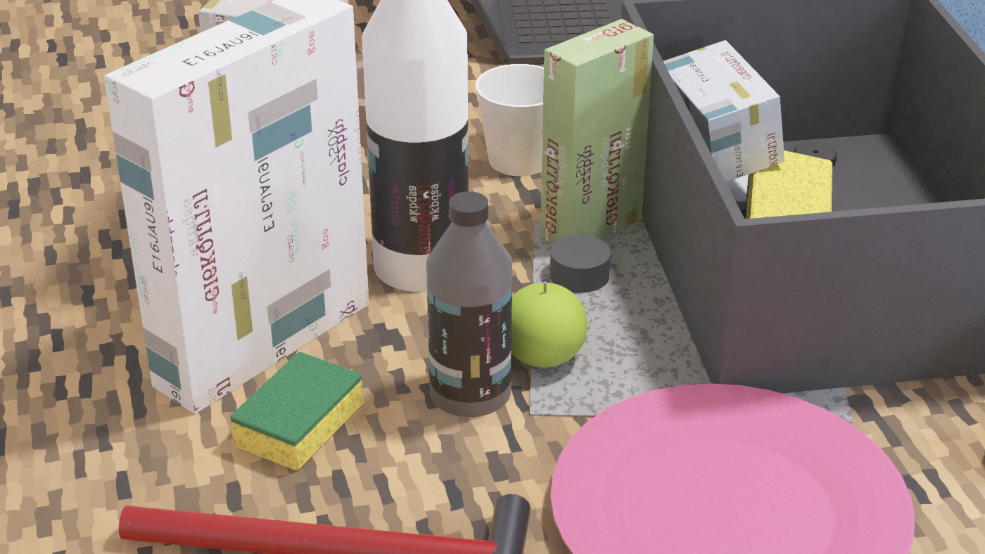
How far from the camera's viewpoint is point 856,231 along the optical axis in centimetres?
123.5

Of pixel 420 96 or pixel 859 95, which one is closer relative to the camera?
pixel 420 96

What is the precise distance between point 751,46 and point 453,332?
0.512m

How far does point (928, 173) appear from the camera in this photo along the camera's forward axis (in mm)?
1576

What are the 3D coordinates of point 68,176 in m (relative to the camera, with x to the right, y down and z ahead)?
(-0.423, -0.100, 1.601)

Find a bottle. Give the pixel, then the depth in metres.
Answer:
[469, 313], 1.237 metres

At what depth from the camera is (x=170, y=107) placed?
1.150m

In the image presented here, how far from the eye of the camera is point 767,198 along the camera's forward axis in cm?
146.6

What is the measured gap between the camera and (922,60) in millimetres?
1567

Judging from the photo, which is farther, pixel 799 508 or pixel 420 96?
pixel 420 96

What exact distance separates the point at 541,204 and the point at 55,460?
19.63 inches

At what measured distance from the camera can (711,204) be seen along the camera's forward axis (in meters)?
1.280

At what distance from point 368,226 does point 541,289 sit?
264mm

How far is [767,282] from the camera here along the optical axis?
4.103 ft

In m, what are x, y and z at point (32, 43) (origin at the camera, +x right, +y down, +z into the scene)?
(-0.528, -0.268, 1.840)

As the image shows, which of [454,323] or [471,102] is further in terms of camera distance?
[471,102]

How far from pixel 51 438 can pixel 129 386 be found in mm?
82

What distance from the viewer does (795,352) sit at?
4.253 feet
